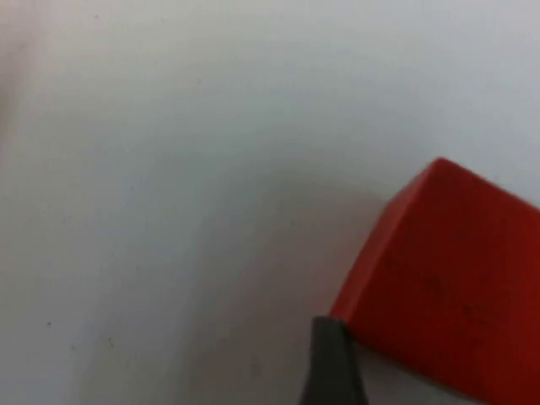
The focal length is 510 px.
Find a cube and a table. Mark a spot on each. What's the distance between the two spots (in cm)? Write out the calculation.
Cube: pixel (447, 270), depth ≈ 11.6 cm
Table: pixel (169, 169), depth ≈ 17.3 cm
Difference across the image ≈ 7.9 cm
Depth difference = 17.3 − 11.6 = 5.7 cm
Total distance = √(difference across the image² + depth difference²) = √(7.9² + 5.7²) = 9.7 cm
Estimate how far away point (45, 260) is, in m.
0.17
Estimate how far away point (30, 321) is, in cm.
16.3
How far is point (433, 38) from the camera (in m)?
0.18
